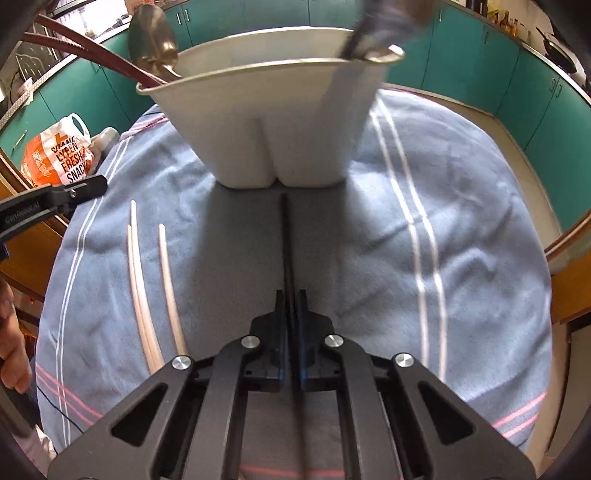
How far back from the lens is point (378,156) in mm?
170 millimetres
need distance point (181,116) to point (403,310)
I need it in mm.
168 millimetres
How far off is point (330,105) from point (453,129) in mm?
161 millimetres
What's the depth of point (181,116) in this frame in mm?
100 millimetres
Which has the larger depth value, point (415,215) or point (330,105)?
Point (415,215)
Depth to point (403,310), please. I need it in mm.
120 millimetres
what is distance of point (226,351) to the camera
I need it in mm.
72 millimetres
